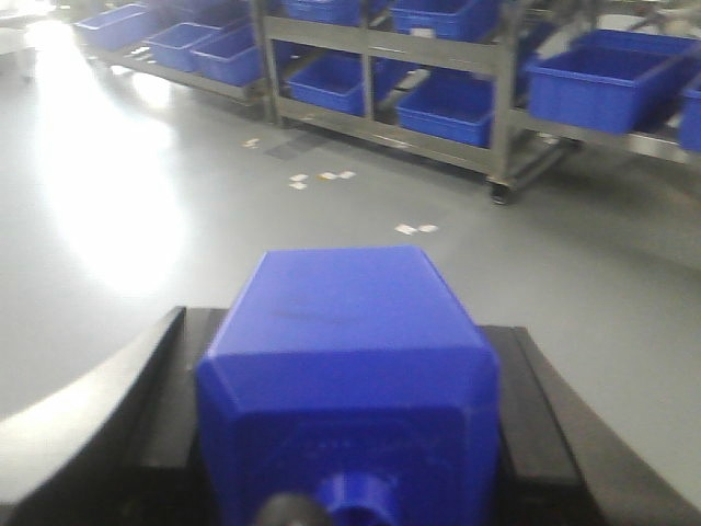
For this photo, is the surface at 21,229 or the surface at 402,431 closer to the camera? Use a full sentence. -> Weighing the surface at 21,229 against the surface at 402,431 for camera distance, the nearer is the surface at 402,431.
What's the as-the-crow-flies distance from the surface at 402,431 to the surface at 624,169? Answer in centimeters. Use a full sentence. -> The actual distance between the surface at 402,431 and the surface at 624,169 is close to 263 centimeters.
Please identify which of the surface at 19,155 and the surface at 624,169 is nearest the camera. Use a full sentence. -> Weighing the surface at 19,155 against the surface at 624,169 for camera distance, the nearer is the surface at 624,169.
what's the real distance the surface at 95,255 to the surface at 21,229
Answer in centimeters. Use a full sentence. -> The distance from the surface at 95,255 to the surface at 21,229 is 43 centimeters.
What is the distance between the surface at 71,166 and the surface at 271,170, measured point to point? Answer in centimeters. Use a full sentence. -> The actual distance between the surface at 71,166 and the surface at 271,170 is close to 100 centimeters.
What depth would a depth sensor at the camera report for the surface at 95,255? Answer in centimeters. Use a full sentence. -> Measured from the camera, the surface at 95,255 is 198 centimeters away.
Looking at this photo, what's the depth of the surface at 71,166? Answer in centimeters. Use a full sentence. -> The estimated depth of the surface at 71,166 from the camera is 267 centimeters.
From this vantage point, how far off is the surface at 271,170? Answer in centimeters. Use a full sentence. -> The image puts the surface at 271,170 at a depth of 251 centimeters.
